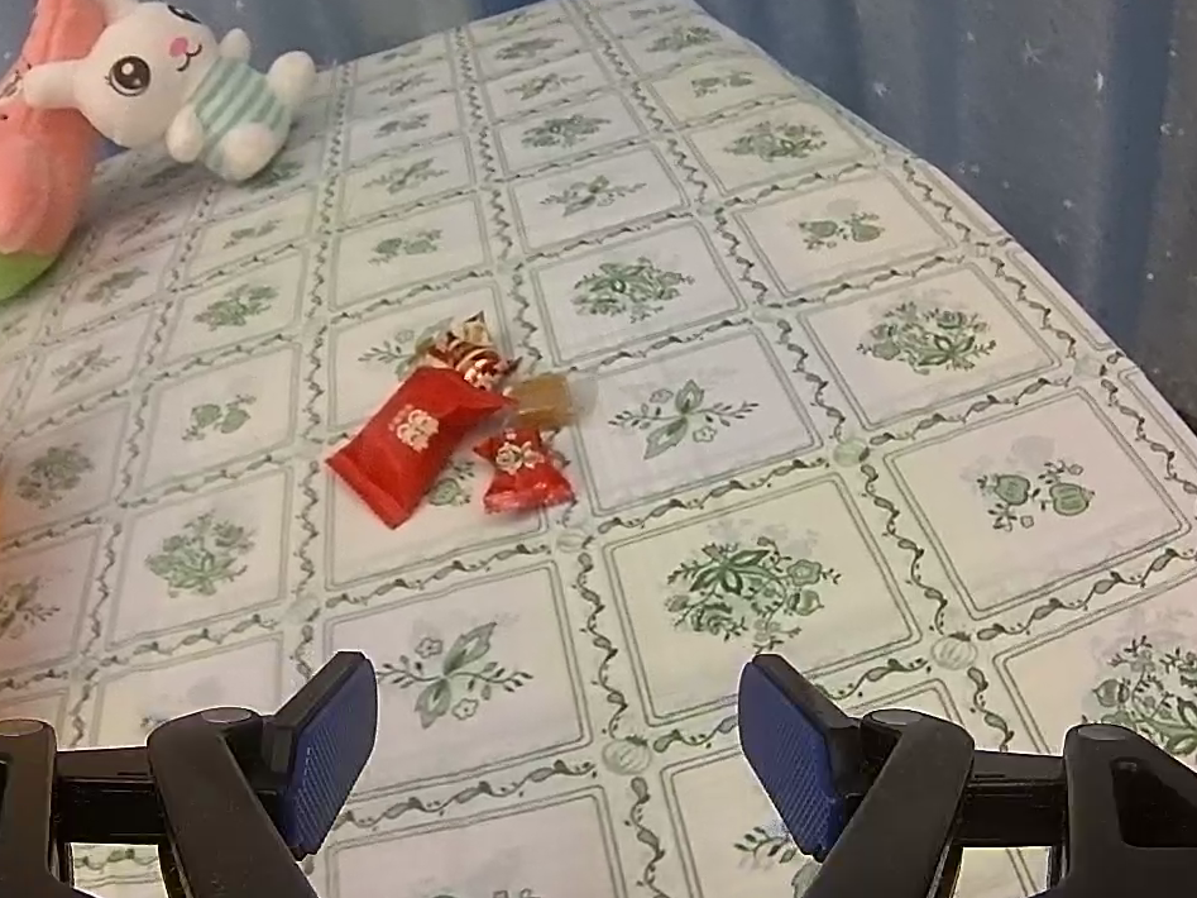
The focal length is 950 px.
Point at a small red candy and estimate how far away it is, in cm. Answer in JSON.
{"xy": [528, 481], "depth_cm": 33.8}
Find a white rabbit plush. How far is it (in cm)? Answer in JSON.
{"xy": [156, 76], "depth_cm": 55.9}
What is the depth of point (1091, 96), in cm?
75.7
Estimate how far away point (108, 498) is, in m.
0.410
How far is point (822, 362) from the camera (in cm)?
35.7
